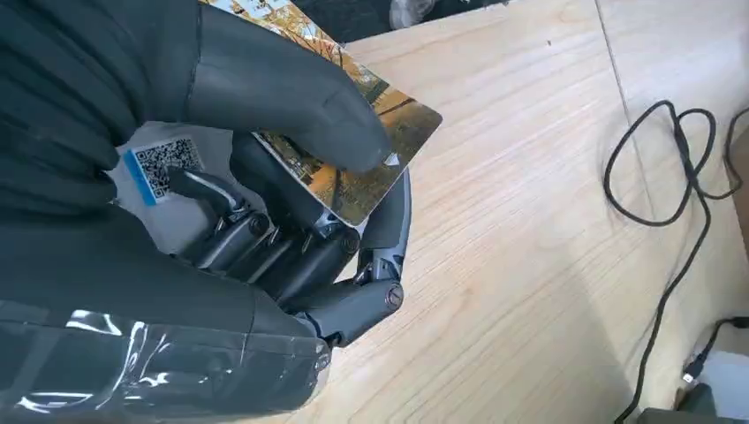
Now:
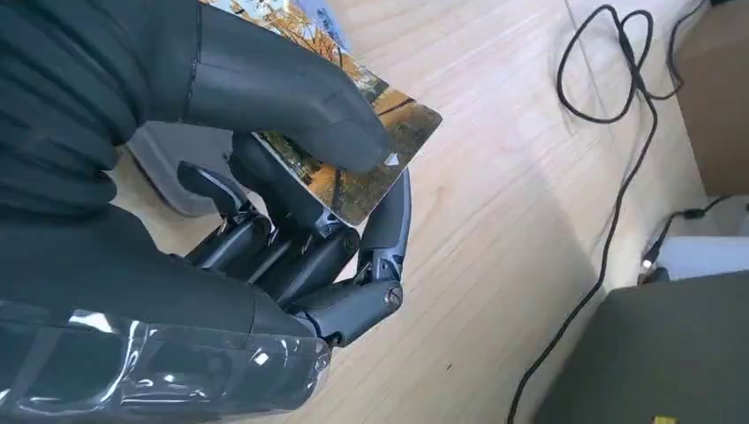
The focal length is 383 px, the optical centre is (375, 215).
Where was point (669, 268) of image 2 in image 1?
[713, 386]
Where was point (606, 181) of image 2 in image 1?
[648, 284]
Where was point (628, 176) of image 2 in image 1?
[673, 279]
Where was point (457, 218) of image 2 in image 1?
[484, 322]
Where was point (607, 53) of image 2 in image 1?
[660, 144]
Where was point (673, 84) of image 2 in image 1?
[730, 183]
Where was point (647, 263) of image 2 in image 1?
[688, 378]
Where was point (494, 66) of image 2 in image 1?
[540, 159]
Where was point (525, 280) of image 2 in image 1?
[551, 392]
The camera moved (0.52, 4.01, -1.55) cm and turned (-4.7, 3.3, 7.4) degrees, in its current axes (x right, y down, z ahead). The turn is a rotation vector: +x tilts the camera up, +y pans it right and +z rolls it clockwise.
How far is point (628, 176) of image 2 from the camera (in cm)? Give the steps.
Match in image 1: (673, 279)
Lens distortion: small
With the camera's turn undone = (673, 279) rotated by (4.7, -3.3, -7.4) degrees = (641, 210)
Shift in y = 210 - 176 = 34 px
Pixels from centre = 210 - 215 = -5 px
Depth = (focal length * move down - pixels from centre * move ahead) / shift = (383 * 4.01 - (-5) * (-1.55)) / 34 = (1535.83 - 7.75) / 34 = 1528.08 / 34 = 44.9 cm
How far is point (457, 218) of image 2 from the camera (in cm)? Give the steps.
Match in image 1: (484, 322)
Lens distortion: small
With the camera's turn undone = (484, 322) rotated by (4.7, -3.3, -7.4) degrees = (469, 275)
Shift in y = 275 - 218 = 57 px
Pixels from centre = 275 - 215 = 60 px
Depth = (focal length * move down - pixels from centre * move ahead) / shift = (383 * 4.01 - 60 * (-1.55)) / 57 = (1535.83 - (-93)) / 57 = 1628.83 / 57 = 28.6 cm
